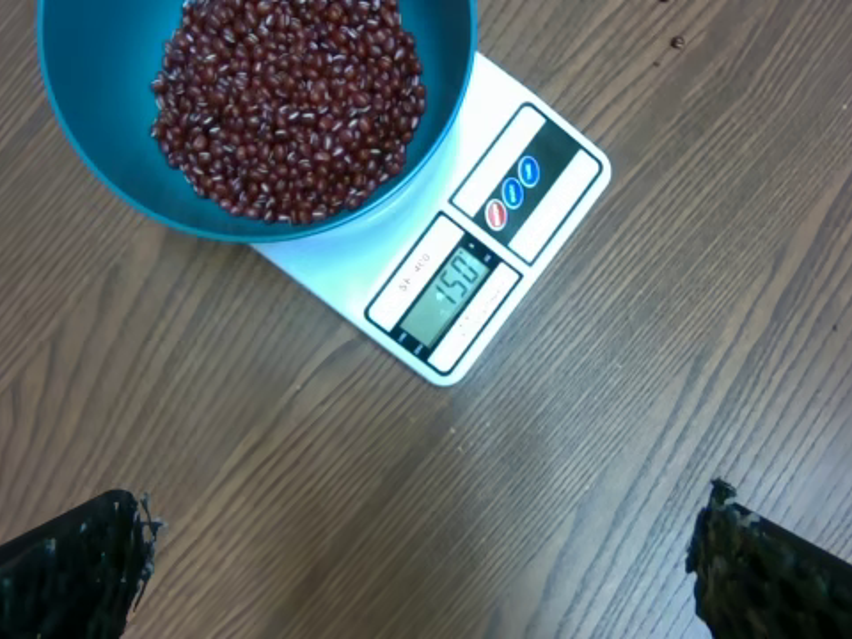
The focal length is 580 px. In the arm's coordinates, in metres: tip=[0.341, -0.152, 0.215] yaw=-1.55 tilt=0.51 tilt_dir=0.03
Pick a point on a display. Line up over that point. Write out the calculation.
Display: at (453, 286)
Where the gripper would land: (427, 404)
Offset right in the picture: about 0.012 m
Offset up in the picture: about 0.063 m
Picture right, in the arm's axes = (cos(yaw), sin(yaw)) = (cos(-1.55), sin(-1.55)) = (0.021, -1.000)
Picture up, in the arm's axes = (-sin(yaw), cos(yaw)) = (1.000, 0.021)
Move = offset right * picture right + offset up * picture up = 0.012 * (0.021, -1.000) + 0.063 * (1.000, 0.021) = (0.063, -0.011) m
Target = tip + move = (0.341, -0.152) + (0.063, -0.011) = (0.404, -0.163) m
Distance to move = sqrt(0.063^2 + (-0.011)^2) = 0.064 m
Lined up to begin with (within 0.02 m)? 0.064 >= 0.02, so no
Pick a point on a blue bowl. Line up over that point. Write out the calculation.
Blue bowl: at (102, 36)
Where the gripper would land: (427, 404)
Offset right in the picture: about -0.142 m
Offset up in the picture: about 0.161 m
Picture right, in the arm's axes = (cos(yaw), sin(yaw)) = (cos(-1.55), sin(-1.55)) = (0.021, -1.000)
Picture up, in the arm's axes = (-sin(yaw), cos(yaw)) = (1.000, 0.021)
Move = offset right * picture right + offset up * picture up = -0.142 * (0.021, -1.000) + 0.161 * (1.000, 0.021) = (0.158, 0.145) m
Target = tip + move = (0.341, -0.152) + (0.158, 0.145) = (0.499, -0.007) m
Distance to move = sqrt(0.158^2 + 0.145^2) = 0.214 m
Lined up to begin with (within 0.02 m)? 0.214 >= 0.02, so no
